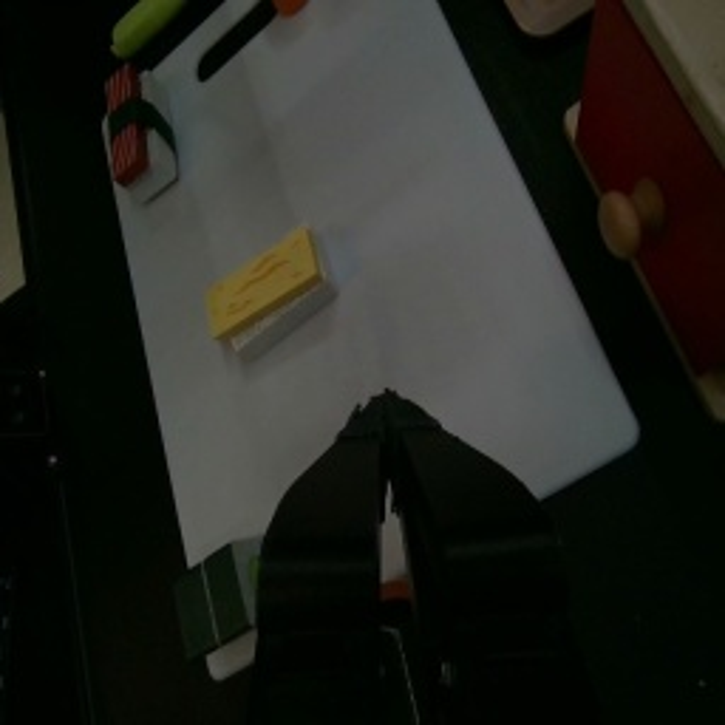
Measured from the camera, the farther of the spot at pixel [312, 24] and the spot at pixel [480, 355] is the spot at pixel [312, 24].
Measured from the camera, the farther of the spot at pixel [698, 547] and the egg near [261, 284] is the egg near [261, 284].
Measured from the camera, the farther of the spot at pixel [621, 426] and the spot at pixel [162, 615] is the spot at pixel [162, 615].
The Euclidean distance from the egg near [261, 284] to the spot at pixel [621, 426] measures 20.1 cm.
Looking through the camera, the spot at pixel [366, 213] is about 28.2 cm away.
